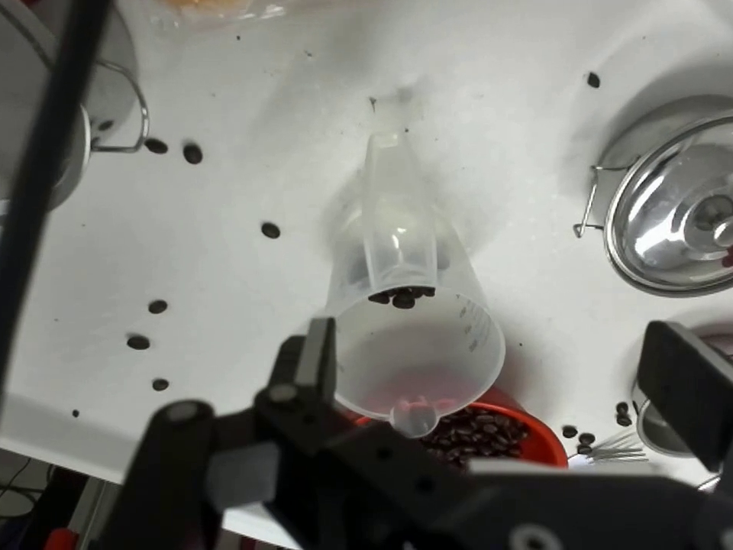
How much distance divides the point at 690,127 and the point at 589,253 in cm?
9.5

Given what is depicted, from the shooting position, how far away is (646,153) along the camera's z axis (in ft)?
0.820

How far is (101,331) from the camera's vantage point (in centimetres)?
34.1

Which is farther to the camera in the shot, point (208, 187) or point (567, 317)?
point (567, 317)

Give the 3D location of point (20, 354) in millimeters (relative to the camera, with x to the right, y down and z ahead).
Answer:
(-212, 49, 349)

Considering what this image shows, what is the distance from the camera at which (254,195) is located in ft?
0.960

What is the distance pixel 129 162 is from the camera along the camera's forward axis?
28.0 cm

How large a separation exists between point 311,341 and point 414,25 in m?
0.171

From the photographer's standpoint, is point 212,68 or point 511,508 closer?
point 511,508

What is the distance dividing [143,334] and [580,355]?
28.0cm

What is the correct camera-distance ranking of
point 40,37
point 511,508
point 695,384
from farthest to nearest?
point 40,37
point 695,384
point 511,508

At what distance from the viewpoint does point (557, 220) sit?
30.7cm

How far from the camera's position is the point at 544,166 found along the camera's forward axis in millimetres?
288

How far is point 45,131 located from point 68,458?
267 millimetres

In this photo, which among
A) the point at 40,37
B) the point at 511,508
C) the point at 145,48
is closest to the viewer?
the point at 511,508

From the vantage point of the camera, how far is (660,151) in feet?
0.808

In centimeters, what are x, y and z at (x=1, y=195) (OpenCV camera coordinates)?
(-13.7, -3.0, 21.3)

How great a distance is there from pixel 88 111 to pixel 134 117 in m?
0.038

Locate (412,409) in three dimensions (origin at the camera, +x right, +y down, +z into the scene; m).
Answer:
(0.022, 0.065, 0.269)

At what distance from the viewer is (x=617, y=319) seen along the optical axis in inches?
13.81

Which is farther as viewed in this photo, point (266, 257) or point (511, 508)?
point (266, 257)

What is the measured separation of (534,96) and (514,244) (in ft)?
0.275

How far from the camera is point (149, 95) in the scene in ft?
0.857
